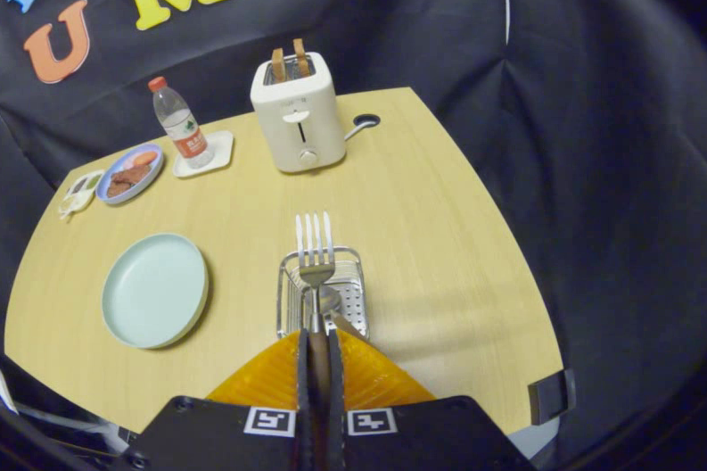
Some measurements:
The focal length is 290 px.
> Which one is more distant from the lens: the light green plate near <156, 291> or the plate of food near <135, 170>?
the plate of food
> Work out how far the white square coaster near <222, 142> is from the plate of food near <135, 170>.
about 23 centimetres
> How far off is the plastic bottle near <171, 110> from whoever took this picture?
about 45 centimetres
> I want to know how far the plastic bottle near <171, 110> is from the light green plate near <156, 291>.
about 36 centimetres
